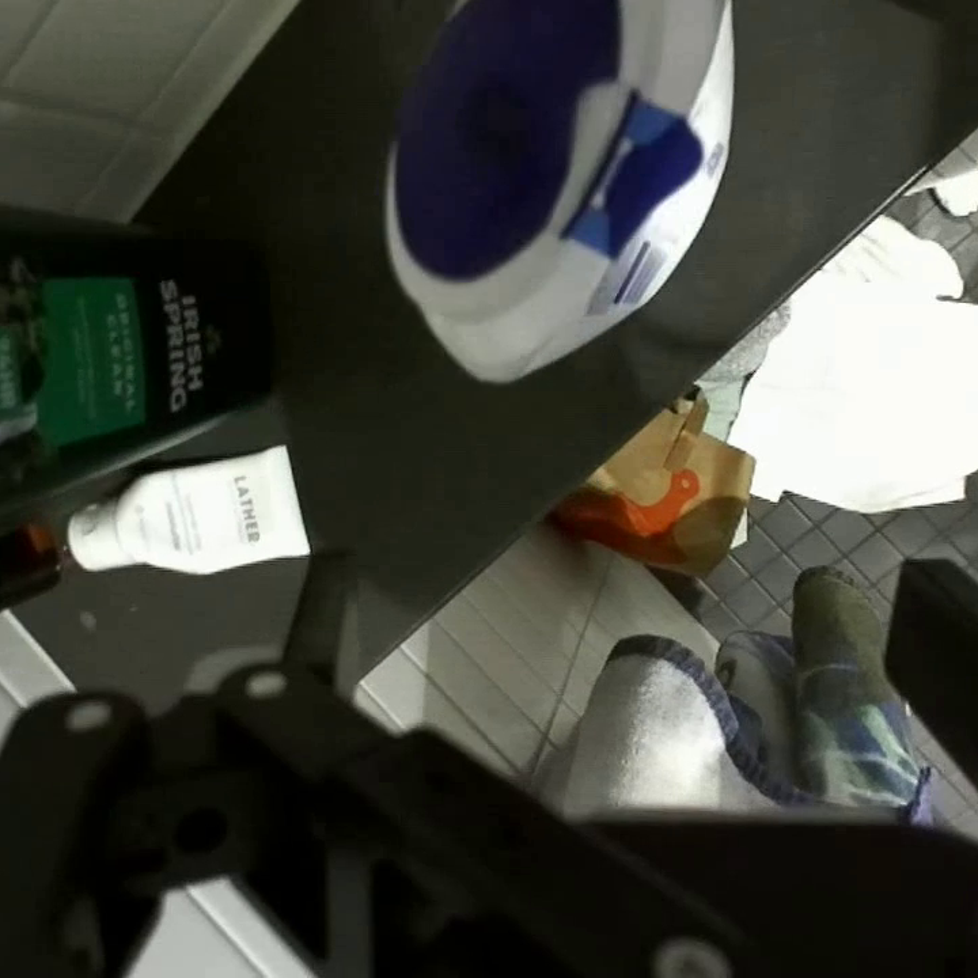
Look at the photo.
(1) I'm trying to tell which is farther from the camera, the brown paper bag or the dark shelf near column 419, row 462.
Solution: the brown paper bag
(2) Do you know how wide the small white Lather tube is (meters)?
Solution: 0.047 m
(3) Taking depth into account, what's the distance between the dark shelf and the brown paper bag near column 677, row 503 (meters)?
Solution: 0.698 m
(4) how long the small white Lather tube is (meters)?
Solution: 0.100 m
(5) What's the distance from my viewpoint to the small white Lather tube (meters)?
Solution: 0.428 m
